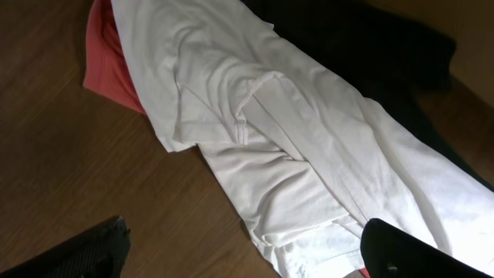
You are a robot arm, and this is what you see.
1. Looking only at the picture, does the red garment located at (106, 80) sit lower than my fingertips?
no
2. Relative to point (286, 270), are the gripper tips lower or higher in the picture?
higher
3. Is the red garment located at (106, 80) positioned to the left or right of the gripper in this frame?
left
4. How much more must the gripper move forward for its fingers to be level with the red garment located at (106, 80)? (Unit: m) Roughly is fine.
approximately 0.22 m
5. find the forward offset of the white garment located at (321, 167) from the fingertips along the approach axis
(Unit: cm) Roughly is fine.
approximately 17 cm
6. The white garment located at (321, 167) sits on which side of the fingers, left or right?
right
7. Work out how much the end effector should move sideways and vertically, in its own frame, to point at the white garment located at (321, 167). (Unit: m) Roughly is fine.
right by 0.08 m / down by 0.07 m
